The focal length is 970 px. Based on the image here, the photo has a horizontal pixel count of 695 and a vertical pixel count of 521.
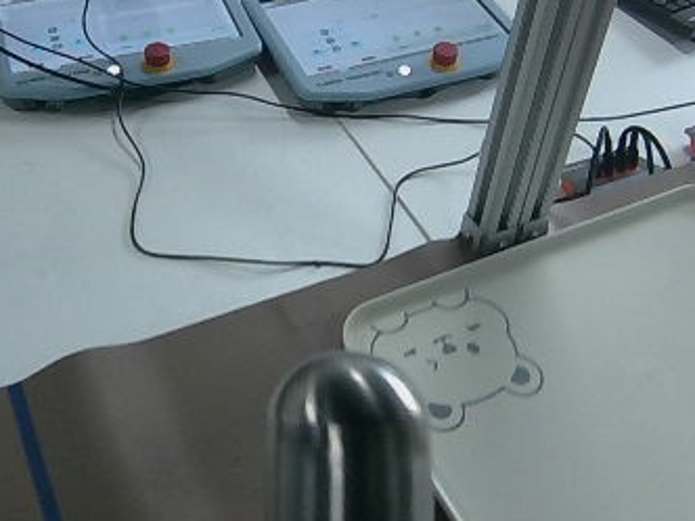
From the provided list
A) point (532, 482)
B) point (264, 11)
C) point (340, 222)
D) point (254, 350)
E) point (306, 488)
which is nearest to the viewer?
point (306, 488)

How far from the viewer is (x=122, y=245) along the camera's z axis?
32.14 inches

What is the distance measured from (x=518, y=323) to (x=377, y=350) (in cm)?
11.6

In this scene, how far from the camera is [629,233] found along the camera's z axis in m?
0.862

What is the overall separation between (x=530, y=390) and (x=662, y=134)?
16.11 inches

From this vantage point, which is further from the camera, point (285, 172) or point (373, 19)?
point (373, 19)

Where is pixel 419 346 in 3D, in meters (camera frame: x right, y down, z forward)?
(0.053, 0.064, 0.741)

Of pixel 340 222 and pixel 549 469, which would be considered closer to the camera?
pixel 549 469

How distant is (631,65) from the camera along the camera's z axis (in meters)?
1.112

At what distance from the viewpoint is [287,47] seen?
1029mm

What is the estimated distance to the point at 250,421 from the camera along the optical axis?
26.53 inches

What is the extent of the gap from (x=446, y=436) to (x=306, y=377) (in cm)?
57.8

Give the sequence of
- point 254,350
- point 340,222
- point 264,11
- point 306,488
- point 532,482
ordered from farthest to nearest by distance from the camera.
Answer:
1. point 264,11
2. point 340,222
3. point 254,350
4. point 532,482
5. point 306,488

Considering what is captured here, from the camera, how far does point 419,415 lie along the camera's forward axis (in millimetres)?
121

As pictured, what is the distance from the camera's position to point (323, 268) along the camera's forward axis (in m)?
0.818

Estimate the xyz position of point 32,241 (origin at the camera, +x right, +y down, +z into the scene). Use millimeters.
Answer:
(-266, -15, 807)

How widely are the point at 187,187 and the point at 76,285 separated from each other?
15.2cm

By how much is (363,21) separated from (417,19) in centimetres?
6.4

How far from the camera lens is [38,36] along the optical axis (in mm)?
999

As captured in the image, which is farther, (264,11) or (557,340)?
(264,11)

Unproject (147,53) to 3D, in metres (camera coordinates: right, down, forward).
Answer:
(-0.203, -0.210, 0.965)

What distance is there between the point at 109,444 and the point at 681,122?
68.5cm

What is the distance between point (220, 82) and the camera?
100.1cm
